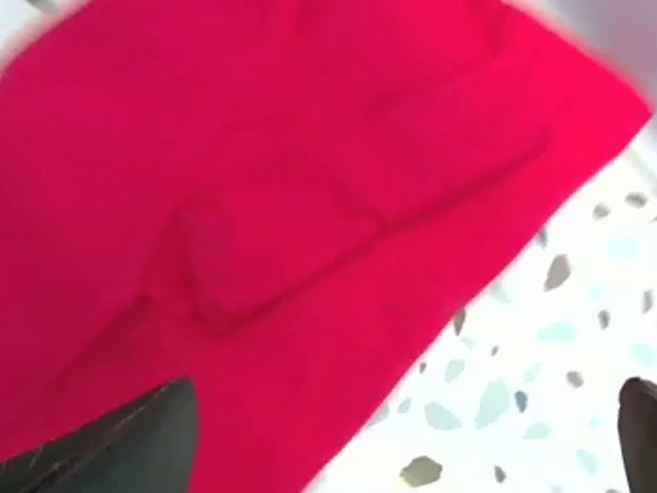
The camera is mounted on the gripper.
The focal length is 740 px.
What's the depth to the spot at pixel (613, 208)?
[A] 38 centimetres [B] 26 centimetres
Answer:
A
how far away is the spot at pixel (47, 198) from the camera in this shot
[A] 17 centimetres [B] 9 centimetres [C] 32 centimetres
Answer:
C
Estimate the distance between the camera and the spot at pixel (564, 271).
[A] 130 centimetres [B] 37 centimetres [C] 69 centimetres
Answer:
B
